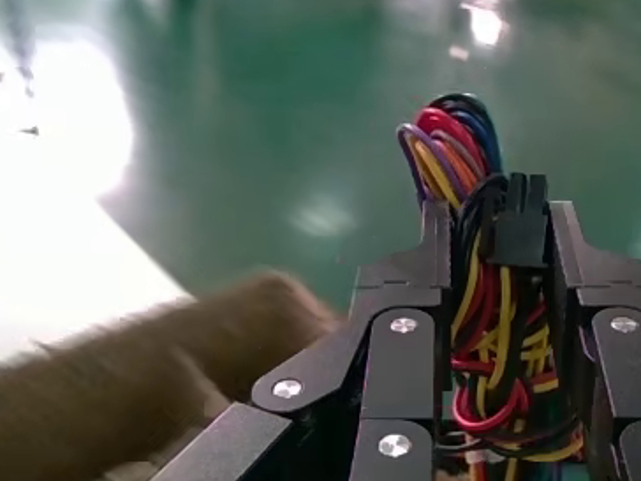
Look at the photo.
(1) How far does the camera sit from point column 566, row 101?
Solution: 10.6 feet, roughly.
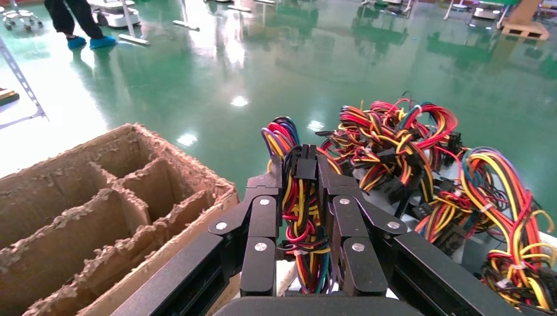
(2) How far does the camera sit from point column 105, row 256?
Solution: 1.1 feet, roughly.
